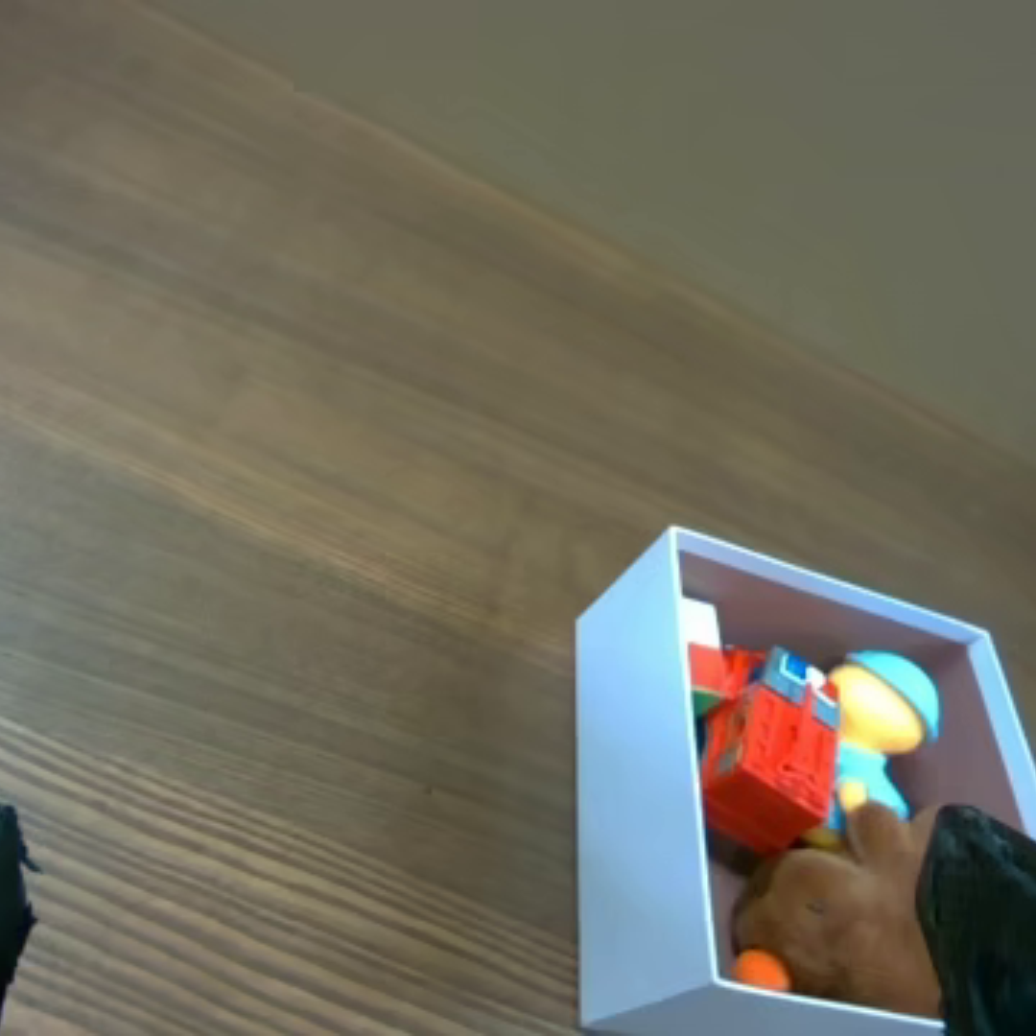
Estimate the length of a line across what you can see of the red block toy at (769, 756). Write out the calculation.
True size: about 8.5 cm
Opposite edges: (756, 849), (784, 655)
Apparent size = sqrt((784 - 756)^2 + (849 - 655)^2) = 196 px
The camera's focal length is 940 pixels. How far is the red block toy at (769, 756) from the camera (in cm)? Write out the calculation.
Depth = focal length * true size / apparent size = 940 * 8.5 / 196 = 40.8 cm
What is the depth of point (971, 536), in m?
0.681
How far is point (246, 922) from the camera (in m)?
0.337
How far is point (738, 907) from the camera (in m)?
0.406
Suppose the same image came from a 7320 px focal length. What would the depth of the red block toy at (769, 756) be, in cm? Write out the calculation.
Depth = focal length * true size / apparent size = 7320 * 8.5 / 196 = 317.4 cm
